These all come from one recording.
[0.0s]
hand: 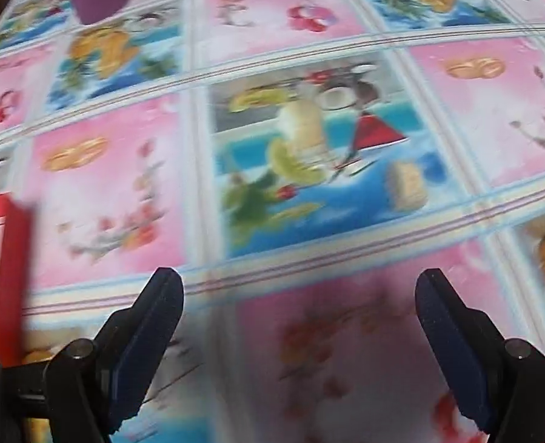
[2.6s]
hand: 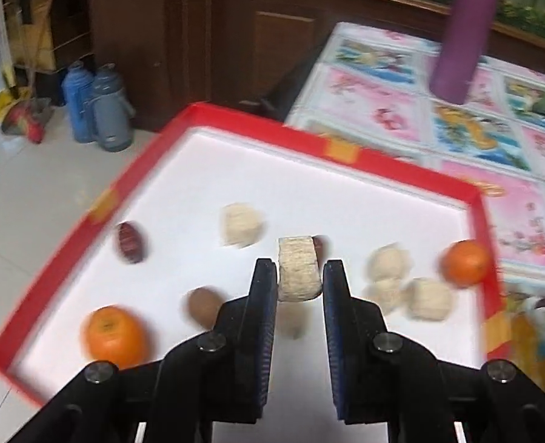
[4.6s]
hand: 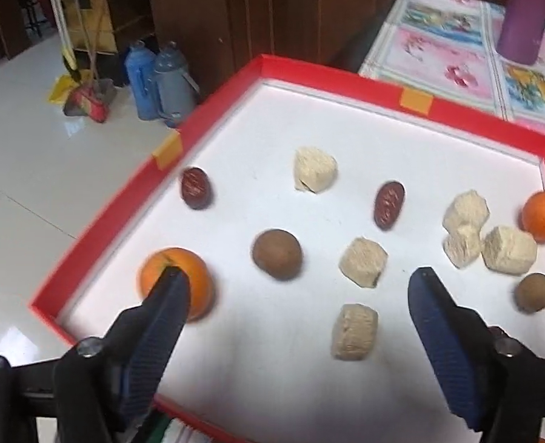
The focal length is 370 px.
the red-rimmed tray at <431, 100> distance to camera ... 9.9 inches
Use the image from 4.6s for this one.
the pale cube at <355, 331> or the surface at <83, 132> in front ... the pale cube at <355, 331>
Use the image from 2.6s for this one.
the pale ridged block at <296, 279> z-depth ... 5.1 inches
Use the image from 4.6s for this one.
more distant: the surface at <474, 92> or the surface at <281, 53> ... the surface at <281, 53>
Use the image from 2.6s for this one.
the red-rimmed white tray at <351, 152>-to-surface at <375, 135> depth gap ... 3.0 inches
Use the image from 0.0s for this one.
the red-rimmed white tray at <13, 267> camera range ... 6.6 inches
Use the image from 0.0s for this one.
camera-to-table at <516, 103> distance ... 7.8 inches
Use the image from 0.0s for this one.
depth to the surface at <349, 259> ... 6.6 inches
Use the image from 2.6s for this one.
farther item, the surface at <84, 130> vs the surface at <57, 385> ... the surface at <84, 130>
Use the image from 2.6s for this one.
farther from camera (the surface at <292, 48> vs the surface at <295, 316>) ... the surface at <292, 48>
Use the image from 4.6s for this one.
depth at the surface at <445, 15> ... 18.2 inches
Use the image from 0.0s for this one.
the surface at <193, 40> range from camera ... 10.3 inches
